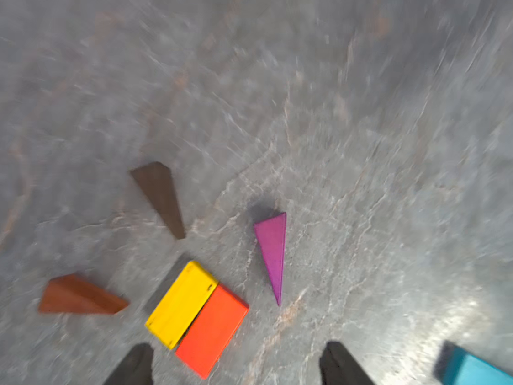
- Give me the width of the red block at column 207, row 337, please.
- 30 mm
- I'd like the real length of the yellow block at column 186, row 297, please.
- 62 mm
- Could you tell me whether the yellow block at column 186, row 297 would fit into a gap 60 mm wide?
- yes
